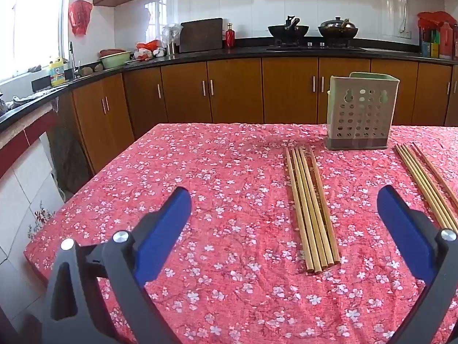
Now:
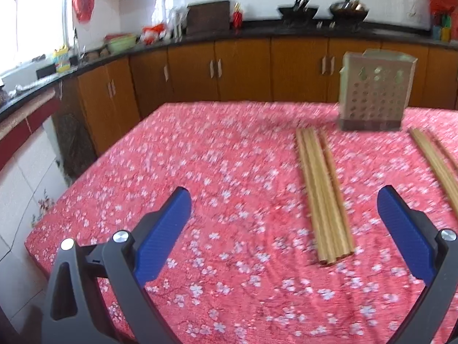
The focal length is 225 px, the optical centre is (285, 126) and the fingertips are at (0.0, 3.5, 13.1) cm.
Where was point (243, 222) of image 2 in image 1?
[236, 235]
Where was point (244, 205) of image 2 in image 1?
[236, 220]
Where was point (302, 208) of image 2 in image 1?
[290, 223]
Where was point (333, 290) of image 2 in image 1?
[320, 296]
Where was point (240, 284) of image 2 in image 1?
[234, 291]
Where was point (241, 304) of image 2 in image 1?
[235, 309]
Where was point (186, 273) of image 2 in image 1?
[183, 282]
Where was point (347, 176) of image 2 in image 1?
[334, 192]
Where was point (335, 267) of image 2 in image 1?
[321, 275]
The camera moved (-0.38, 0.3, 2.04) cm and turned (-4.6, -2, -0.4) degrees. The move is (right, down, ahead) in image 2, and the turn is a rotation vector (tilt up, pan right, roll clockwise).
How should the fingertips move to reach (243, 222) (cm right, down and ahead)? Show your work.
Match in image 1: (236, 235)
Lens distortion: too large to triangulate
Estimated depth: about 22.1 cm
Right of the camera: about -4.4 cm
Down from the camera: about 10.1 cm
Offset = (right, down, depth) - fingertips = (-4.4, 10.1, 22.1) - (0.0, 3.5, 13.1) = (-4.4, 6.6, 9.0) cm
Is that point where the fingertips would close? no
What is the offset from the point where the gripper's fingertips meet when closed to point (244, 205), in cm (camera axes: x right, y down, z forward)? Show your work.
Match in image 1: (236, 220)
Lens distortion: small
Corrected for the turn = (236, 220) rotated by (4.6, 2, 0.4) degrees = (245, 199)
Disparity in y = 199 - 205 = -6 px, too small to triangulate
Estimated depth: about 24.5 cm
Right of the camera: about -4.8 cm
Down from the camera: about 9.1 cm
Offset = (right, down, depth) - fingertips = (-4.8, 9.1, 24.5) - (0.0, 3.5, 13.1) = (-4.8, 5.6, 11.4) cm
Is that point where the fingertips would close? no
